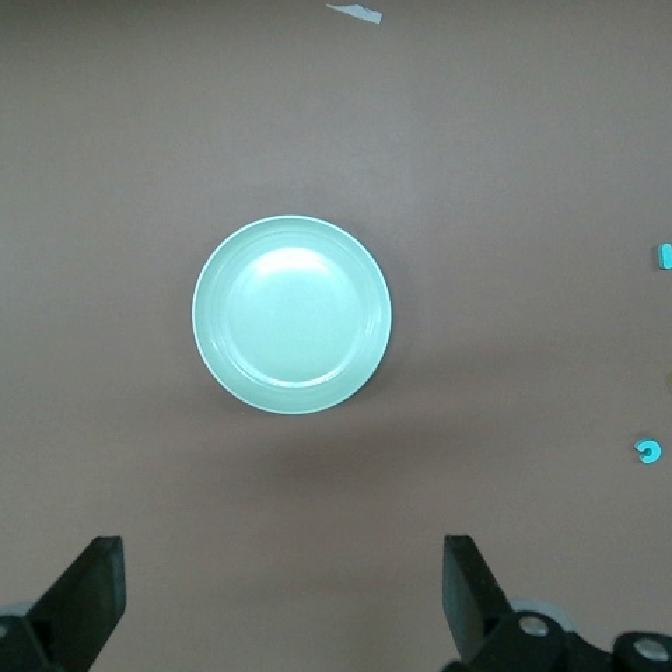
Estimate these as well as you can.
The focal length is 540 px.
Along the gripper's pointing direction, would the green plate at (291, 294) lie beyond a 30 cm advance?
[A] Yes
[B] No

A

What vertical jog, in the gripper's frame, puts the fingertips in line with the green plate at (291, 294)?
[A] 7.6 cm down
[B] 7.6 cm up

B

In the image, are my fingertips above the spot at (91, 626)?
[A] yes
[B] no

A

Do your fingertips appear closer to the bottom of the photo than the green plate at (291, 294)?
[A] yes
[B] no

A

